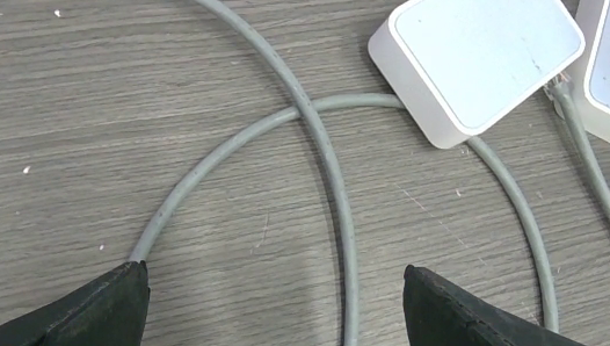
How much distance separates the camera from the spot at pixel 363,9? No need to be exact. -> 27 centimeters.
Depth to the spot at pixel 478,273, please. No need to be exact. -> 25 centimeters.
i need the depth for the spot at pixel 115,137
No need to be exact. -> 22 centimeters.
